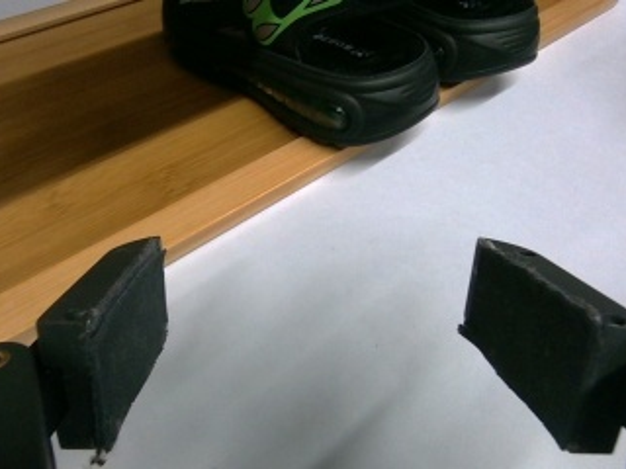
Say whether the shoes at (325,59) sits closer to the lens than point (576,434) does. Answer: no
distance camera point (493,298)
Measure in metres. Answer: 0.092 m
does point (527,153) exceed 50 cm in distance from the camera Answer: no
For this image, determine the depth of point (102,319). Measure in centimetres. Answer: 6.5 cm
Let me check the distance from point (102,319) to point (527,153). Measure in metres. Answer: 0.221 m
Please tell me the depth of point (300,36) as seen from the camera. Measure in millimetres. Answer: 187 mm
